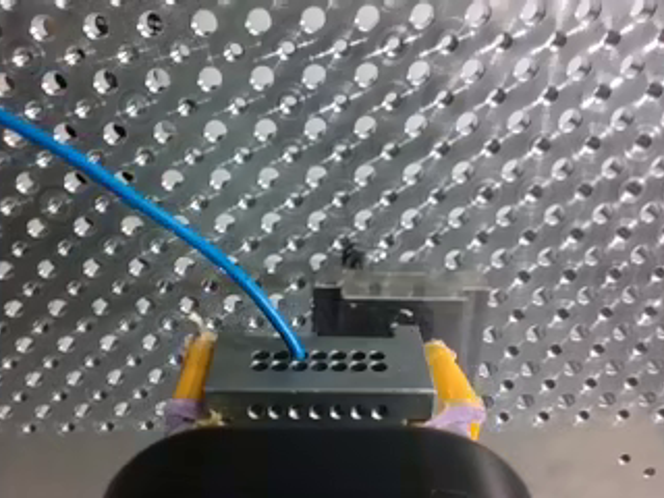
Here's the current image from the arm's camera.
Q: please estimate depth for the perforated table at 542,156
(in centimeters)
A: 25.5 centimeters
Q: please estimate depth for the surface at 333,135
(in centimeters)
A: 25.0 centimeters
Q: please estimate depth for the connector at 326,393
(in centimeters)
A: 10.9 centimeters
Q: please estimate depth for the holder at 409,306
(in centimeters)
A: 14.4 centimeters
Q: please estimate depth for the surface at 573,173
(in centimeters)
A: 25.9 centimeters
Q: please estimate depth for the surface at 266,270
(in centimeters)
A: 27.5 centimeters
Q: Do you think the surface at 428,368 or the surface at 552,322 is closer to the camera?
A: The surface at 428,368
